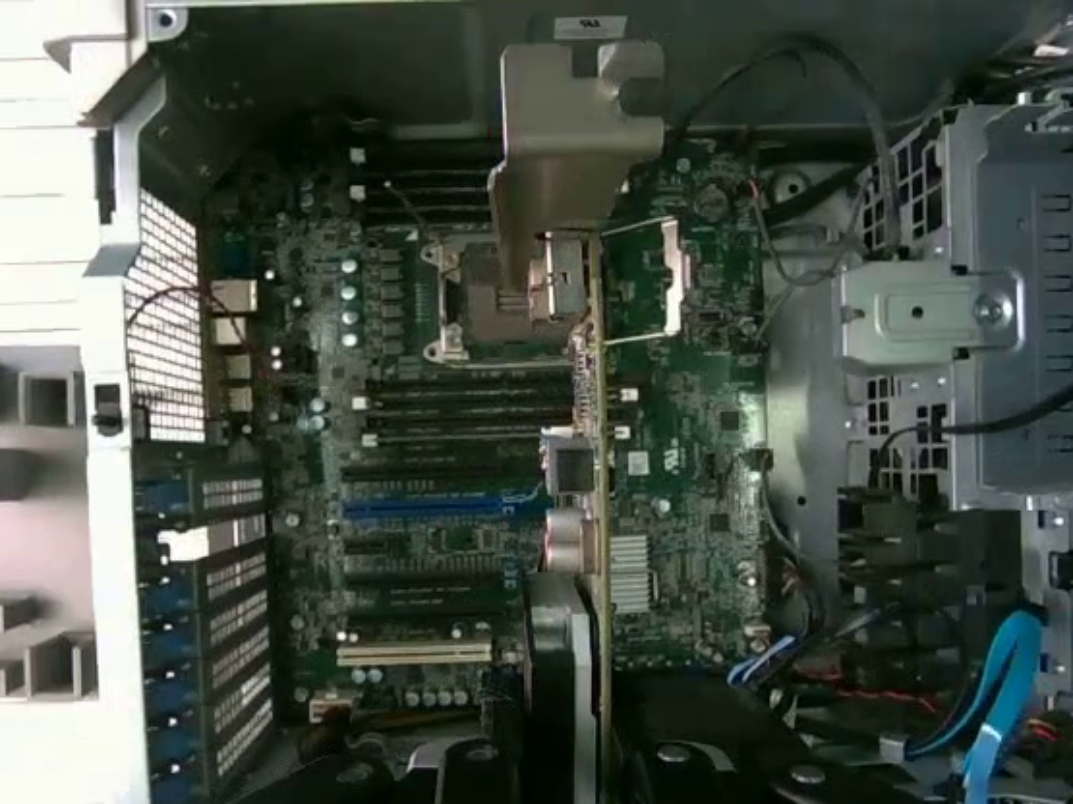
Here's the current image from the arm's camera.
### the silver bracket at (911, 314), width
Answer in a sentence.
The span of the silver bracket at (911, 314) from edge to edge is 1.9 inches.

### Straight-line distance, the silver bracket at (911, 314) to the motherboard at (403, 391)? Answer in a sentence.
The distance from the silver bracket at (911, 314) to the motherboard at (403, 391) is 10.4 inches.

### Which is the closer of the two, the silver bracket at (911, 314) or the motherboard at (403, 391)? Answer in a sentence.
Of the motherboard at (403, 391) and the silver bracket at (911, 314), the one nearer the lens is the silver bracket.

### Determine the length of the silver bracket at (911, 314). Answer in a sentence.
The longest side of the silver bracket at (911, 314) is approximately 3.4 inches.

